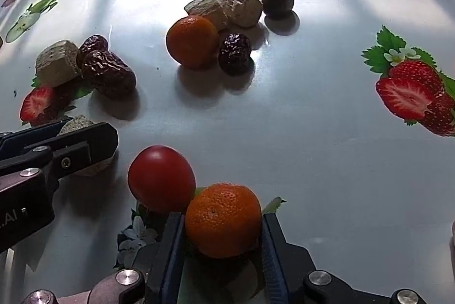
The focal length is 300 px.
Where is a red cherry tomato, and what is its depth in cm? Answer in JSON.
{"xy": [160, 179], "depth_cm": 12.4}
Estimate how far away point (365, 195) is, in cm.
12.7
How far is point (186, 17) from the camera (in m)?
0.172
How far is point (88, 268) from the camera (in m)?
0.130
